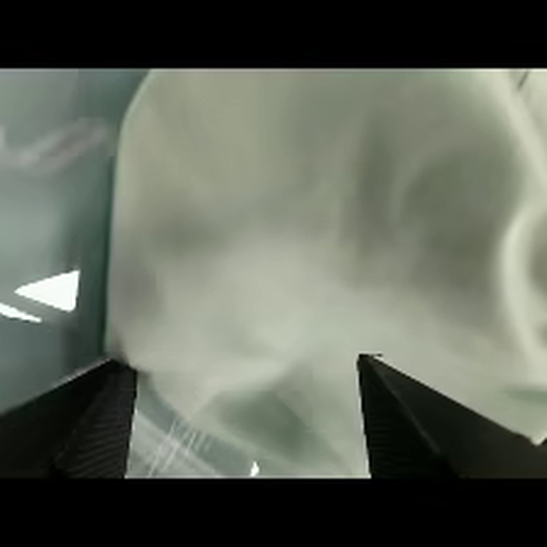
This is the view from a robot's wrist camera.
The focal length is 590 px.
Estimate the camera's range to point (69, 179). 13.1 centimeters
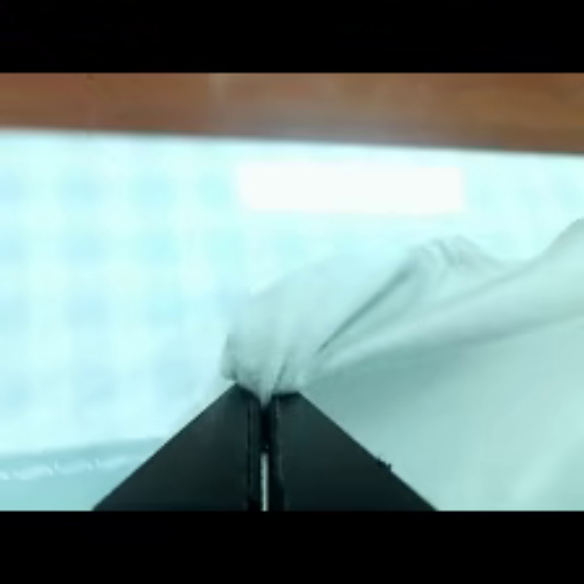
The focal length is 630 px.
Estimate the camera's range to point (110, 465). 56.0 centimeters
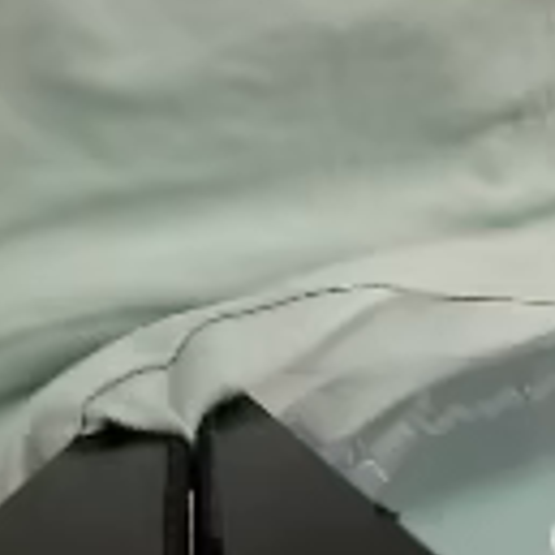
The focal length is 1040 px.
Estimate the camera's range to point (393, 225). 39.8 centimeters
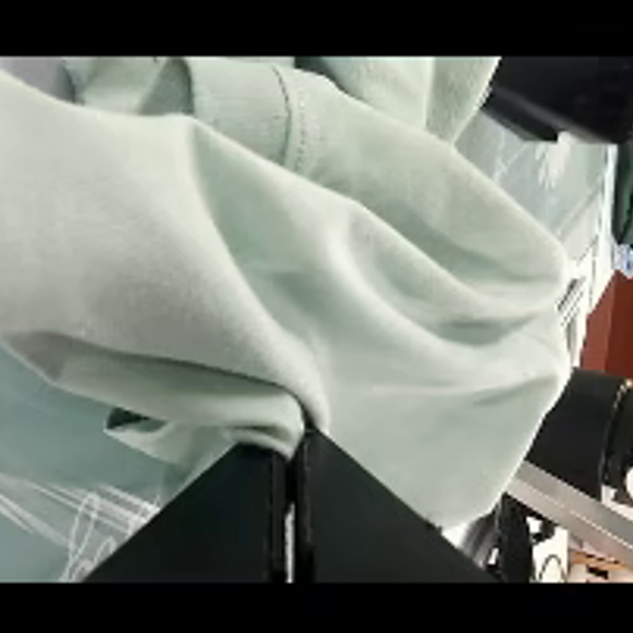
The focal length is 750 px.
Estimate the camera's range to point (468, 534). 63.5 centimeters
